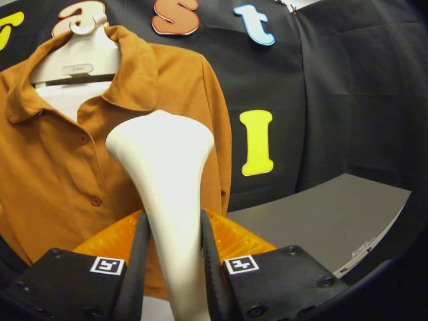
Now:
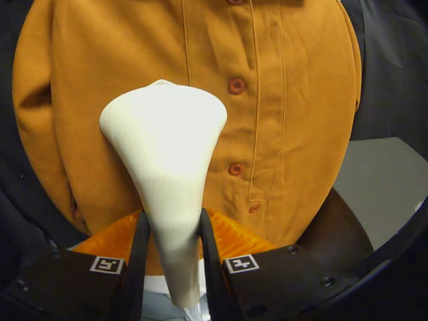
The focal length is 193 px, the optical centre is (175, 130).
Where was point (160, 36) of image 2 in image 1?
[44, 171]
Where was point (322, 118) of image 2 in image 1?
hidden
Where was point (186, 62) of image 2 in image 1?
[62, 188]
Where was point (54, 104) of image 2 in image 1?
[1, 202]
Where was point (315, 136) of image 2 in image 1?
hidden
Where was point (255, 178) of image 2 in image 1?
hidden
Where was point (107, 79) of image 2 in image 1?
[24, 195]
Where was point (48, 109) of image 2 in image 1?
out of view
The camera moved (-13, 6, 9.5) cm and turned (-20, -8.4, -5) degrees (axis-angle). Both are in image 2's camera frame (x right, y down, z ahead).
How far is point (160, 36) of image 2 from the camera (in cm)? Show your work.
Match in image 1: (44, 171)
Lens distortion: too large to triangulate
Depth by eye ≈ 14.4 cm
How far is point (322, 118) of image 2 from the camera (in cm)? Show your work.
Match in image 1: hidden, so can't triangulate
Depth by eye ≈ 17.4 cm
